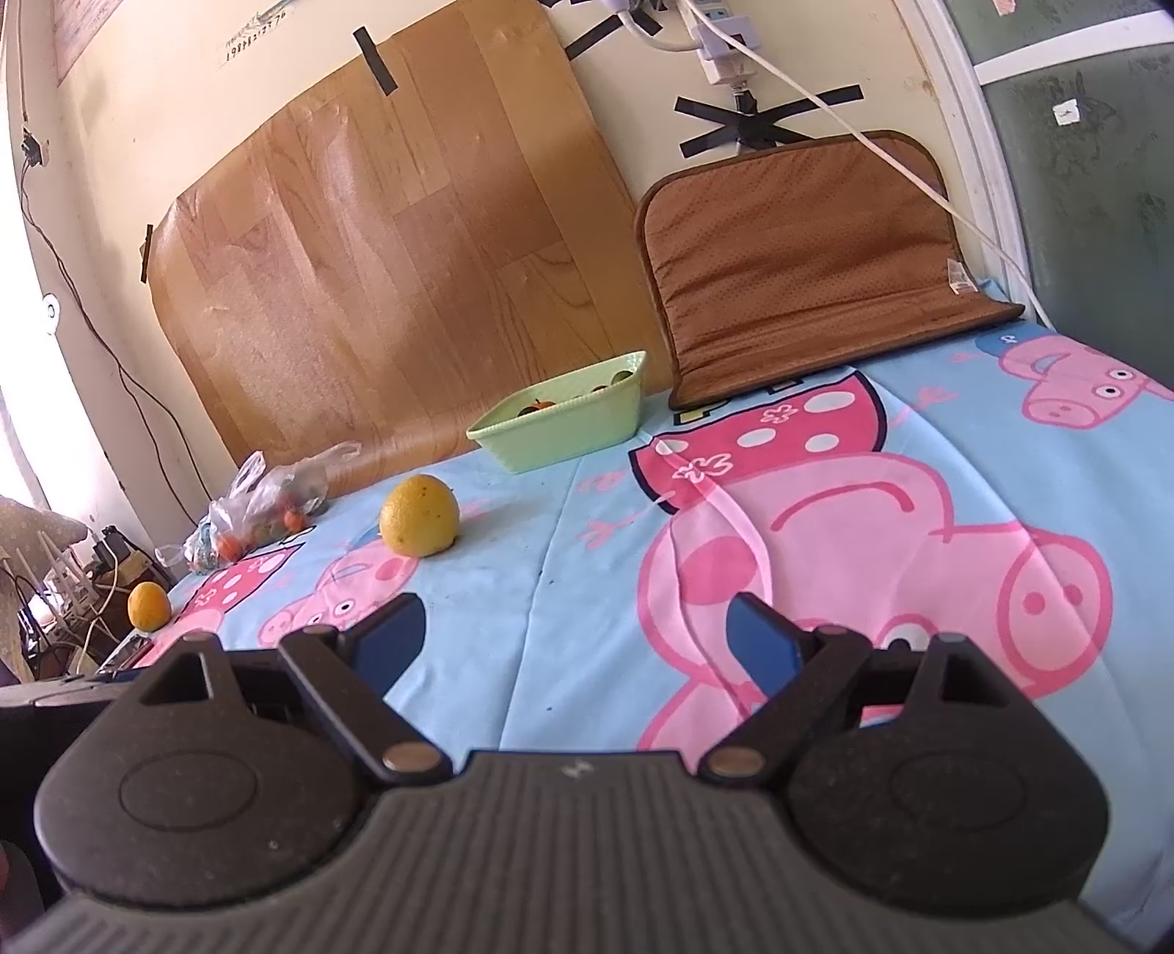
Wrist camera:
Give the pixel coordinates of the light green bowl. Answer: 566,423
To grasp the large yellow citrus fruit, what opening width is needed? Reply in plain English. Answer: The span of the large yellow citrus fruit from edge to edge is 0.061 m.
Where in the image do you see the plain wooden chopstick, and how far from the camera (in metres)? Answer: This photo doesn't show any plain wooden chopstick.
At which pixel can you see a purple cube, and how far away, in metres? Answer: I don't see any purple cube in this image.
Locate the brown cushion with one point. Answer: 808,265
